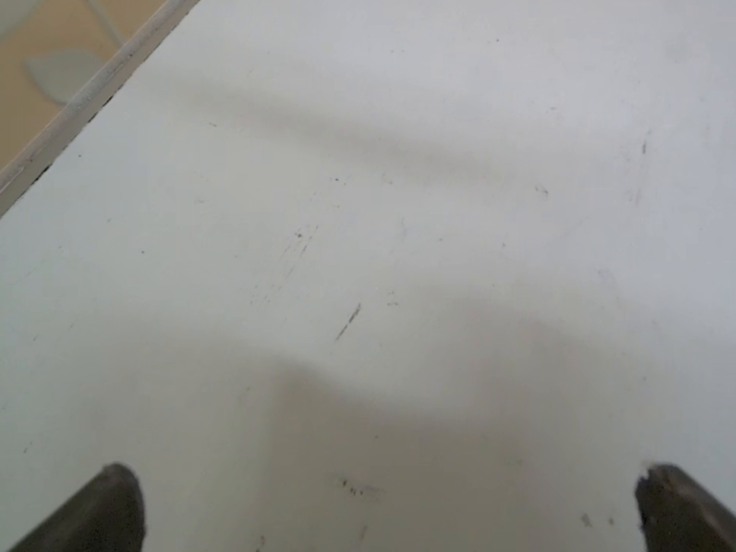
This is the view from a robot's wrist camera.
distance camera the point at x=540, y=411
Around 15.0 cm
What is the distance between the point at x=198, y=344 and the point at x=36, y=52, measured point to point?
Around 20.4 cm
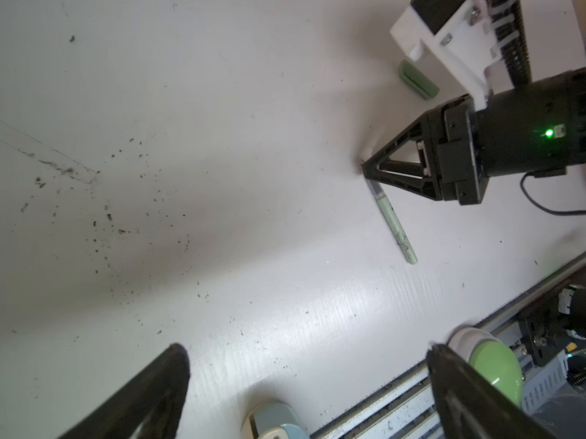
distance camera the point at x=337, y=209
Around 25.4 cm
What is the distance between the point at x=428, y=245 and the point at x=192, y=198, measured point to point?
Around 26.0 cm
